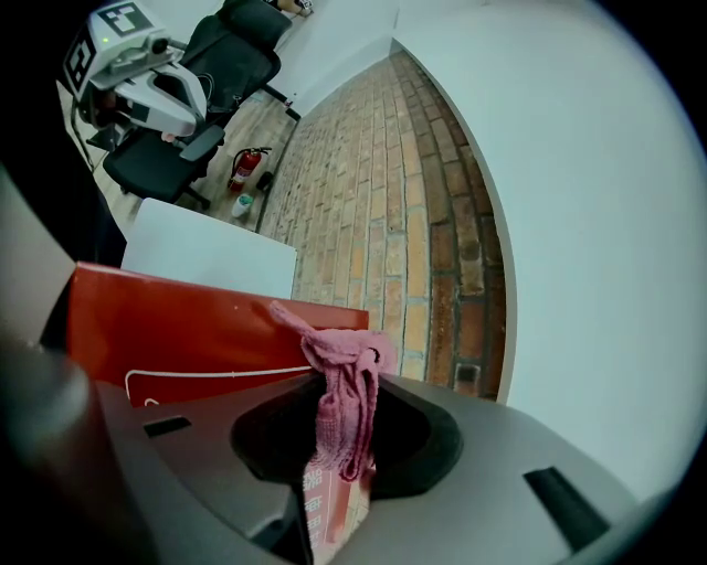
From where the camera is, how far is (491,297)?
0.848 ft

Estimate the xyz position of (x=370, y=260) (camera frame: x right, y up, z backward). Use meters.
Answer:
(0.053, 0.070, -0.454)

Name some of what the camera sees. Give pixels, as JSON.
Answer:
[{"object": "pink cloth", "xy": [345, 398]}]

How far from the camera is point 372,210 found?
0.481 m

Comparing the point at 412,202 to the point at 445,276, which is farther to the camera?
the point at 412,202

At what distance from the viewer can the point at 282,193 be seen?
1016mm

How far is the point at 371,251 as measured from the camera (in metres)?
0.458

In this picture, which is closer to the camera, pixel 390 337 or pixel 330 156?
pixel 390 337

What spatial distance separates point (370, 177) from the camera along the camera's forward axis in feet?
1.678

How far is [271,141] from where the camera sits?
1.270 metres

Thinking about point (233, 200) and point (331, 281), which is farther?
point (233, 200)

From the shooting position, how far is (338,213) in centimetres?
58.0

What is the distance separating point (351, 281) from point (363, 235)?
0.144m

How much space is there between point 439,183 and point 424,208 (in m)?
0.079

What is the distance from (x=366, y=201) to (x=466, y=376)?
54.0cm

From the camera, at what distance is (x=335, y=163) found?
2.193 ft

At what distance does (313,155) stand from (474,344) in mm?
1190

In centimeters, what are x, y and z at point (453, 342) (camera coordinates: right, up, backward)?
(20.0, -11.1, -28.8)
